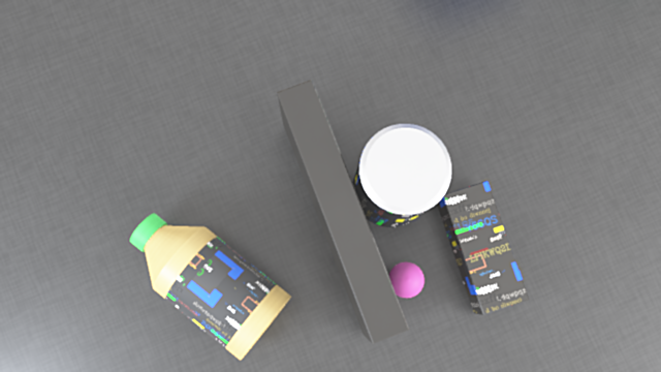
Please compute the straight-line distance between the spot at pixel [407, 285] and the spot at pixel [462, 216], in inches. 2.9 inches
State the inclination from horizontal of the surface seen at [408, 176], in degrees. 0°
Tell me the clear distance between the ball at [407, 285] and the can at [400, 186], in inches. 1.2 inches
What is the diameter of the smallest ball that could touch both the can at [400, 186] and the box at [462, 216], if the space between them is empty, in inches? 0.3 inches
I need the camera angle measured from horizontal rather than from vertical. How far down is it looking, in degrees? 82°
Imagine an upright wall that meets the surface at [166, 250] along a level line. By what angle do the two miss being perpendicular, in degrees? 37°
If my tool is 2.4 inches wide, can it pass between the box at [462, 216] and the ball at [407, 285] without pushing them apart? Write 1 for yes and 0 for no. 0
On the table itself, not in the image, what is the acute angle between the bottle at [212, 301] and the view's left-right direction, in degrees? 38°
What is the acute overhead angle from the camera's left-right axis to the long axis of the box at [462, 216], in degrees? 72°
